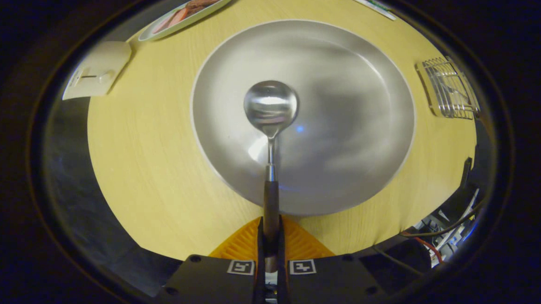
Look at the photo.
[request] Could you figure out which of the point at x=243, y=199 and the plate at x=345, y=82 is farther away?
[reply] The point at x=243, y=199
[request] Please compare the point at x=318, y=64 and the point at x=210, y=209 and say which is nearer to the camera.
[reply] The point at x=318, y=64
[request] Determine whether the point at x=245, y=75 is positioned at a distance of less than 11 inches from the camera.
[reply] Yep
[request] Based on this photo, what's the distance between the spoon at x=270, y=124 and the plate at x=345, y=82?
[reply] 3.5 inches
[request] The point at x=238, y=255 vs the point at x=239, y=222: is the first one farther from the camera?
[reply] Nope
[request] The point at x=239, y=222 from the point at x=245, y=75, distance?
[reply] 7.4 inches
[request] If I'm looking through this camera, how far away is the spoon at x=270, y=124?
[reply] 5.1 inches
[request] the depth at the point at x=371, y=232?
[reply] 5.8 inches
